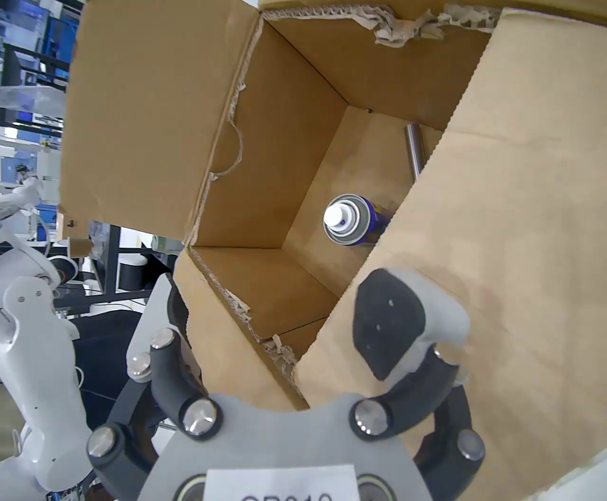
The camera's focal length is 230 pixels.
Is it more than 40 cm from the camera to the spot at pixel (301,145)? (yes/no)

No

i need the depth for the spray can at (346,218)
Give it in cm.

18.2

What is the depth value of the spot at pixel (218,37)? Give it in cm.

18.2

What's the distance from my viewpoint to the spot at pixel (160,231)? Give it in cm.

24.8

